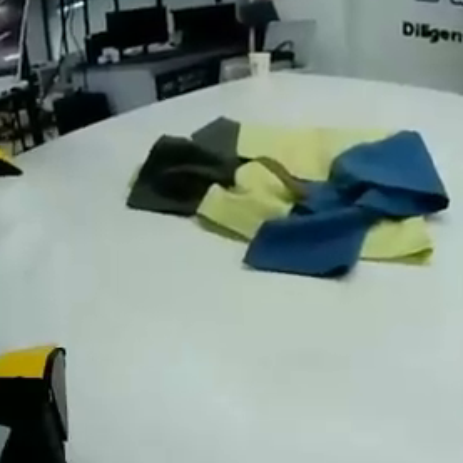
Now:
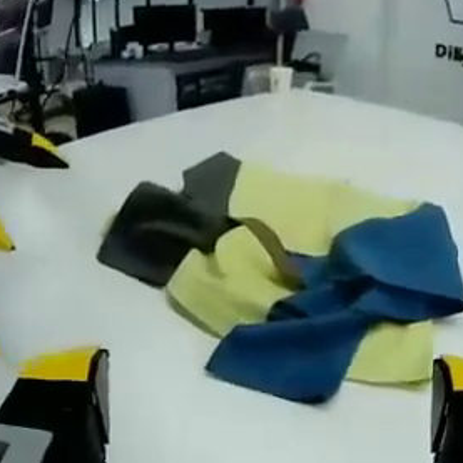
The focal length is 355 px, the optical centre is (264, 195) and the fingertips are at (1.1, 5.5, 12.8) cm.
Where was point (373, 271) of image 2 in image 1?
[368, 178]
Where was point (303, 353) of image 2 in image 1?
[322, 240]
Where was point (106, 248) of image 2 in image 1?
[134, 195]
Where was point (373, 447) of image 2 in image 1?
[393, 304]
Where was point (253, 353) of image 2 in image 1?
[281, 244]
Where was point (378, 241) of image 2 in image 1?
[368, 158]
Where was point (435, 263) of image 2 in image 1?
[417, 169]
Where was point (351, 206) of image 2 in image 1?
[341, 140]
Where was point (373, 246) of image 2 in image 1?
[364, 161]
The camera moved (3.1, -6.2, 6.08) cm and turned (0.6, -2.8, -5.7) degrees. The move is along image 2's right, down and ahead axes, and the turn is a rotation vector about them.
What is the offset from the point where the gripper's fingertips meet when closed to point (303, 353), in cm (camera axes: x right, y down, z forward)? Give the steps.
Same point in image 1: (322, 240)
Lens distortion: too large to triangulate
Depth ~ 22.6 cm
Right of the camera ~ 2.7 cm
Down from the camera ~ 10.8 cm
Offset = (right, down, depth) - fingertips = (2.7, 10.8, 22.6) - (1.1, 5.5, 12.8) = (1.6, 5.3, 9.8) cm
Between the fingers? no
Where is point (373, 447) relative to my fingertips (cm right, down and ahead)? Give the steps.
Same point in image 1: (393, 304)
Lens distortion: too large to triangulate
Depth ~ 16.4 cm
Right of the camera ~ 6.4 cm
Down from the camera ~ 14.9 cm
Offset = (right, down, depth) - fingertips = (6.4, 14.9, 16.4) - (1.1, 5.5, 12.8) = (5.3, 9.4, 3.6) cm
Between the fingers? no
